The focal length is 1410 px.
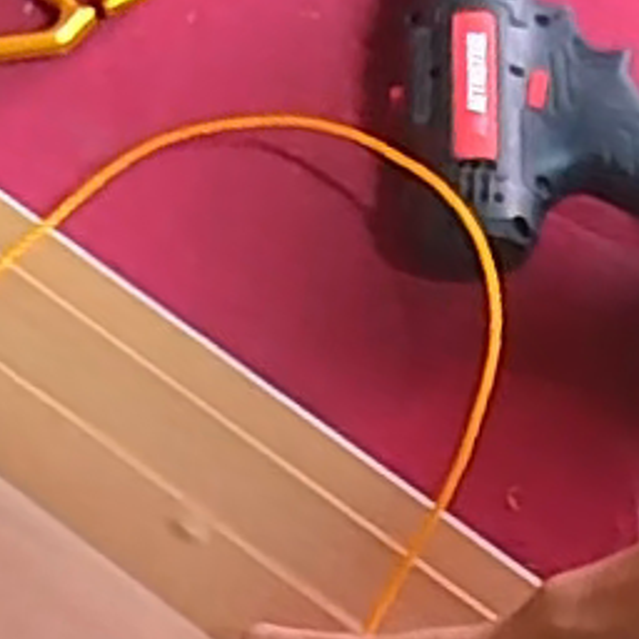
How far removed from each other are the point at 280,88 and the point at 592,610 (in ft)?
0.920

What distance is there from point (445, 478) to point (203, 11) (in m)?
0.230

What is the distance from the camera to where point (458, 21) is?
54.5 cm

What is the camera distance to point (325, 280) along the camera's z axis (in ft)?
1.814

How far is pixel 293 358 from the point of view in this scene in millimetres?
532

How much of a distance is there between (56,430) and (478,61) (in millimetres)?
210

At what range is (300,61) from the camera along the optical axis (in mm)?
594

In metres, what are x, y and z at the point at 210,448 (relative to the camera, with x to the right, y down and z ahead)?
(-0.039, 0.047, 0.515)

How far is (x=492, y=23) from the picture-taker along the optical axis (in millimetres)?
544

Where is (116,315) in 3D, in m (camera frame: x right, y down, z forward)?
(-0.076, -0.001, 0.534)

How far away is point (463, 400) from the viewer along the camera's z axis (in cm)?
51.8

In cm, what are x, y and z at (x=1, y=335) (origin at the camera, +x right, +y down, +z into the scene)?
(-11.8, 0.6, 52.8)

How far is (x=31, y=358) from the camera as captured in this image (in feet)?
1.726

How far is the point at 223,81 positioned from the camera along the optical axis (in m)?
0.588

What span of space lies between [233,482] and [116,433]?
0.047m

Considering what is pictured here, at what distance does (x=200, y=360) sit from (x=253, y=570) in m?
0.083

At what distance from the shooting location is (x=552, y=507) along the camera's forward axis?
0.522 m
